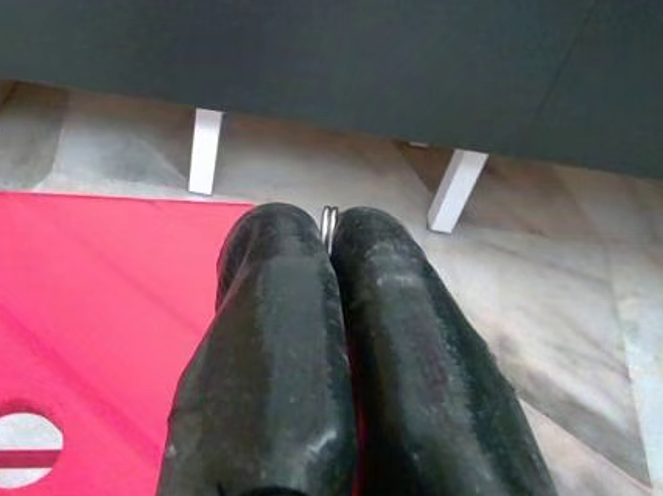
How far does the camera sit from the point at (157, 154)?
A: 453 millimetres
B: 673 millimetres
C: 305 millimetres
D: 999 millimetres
D: 999 millimetres
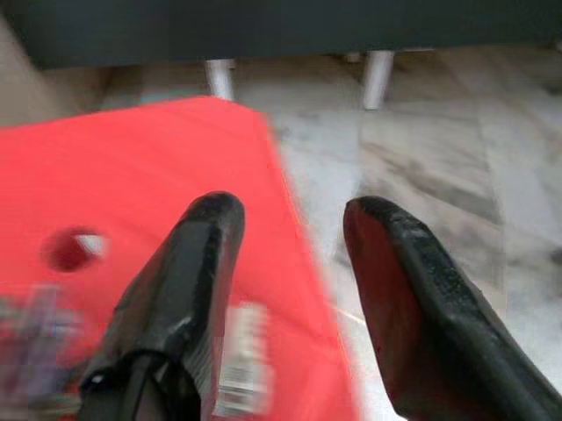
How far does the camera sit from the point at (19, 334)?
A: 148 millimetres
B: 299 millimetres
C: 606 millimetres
A: 148 millimetres
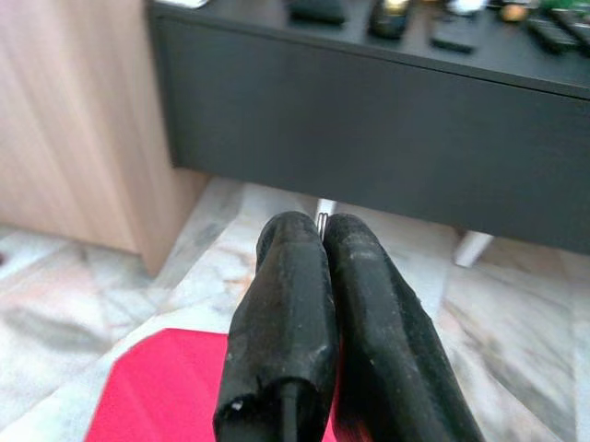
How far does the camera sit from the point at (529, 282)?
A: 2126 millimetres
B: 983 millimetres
B: 983 millimetres
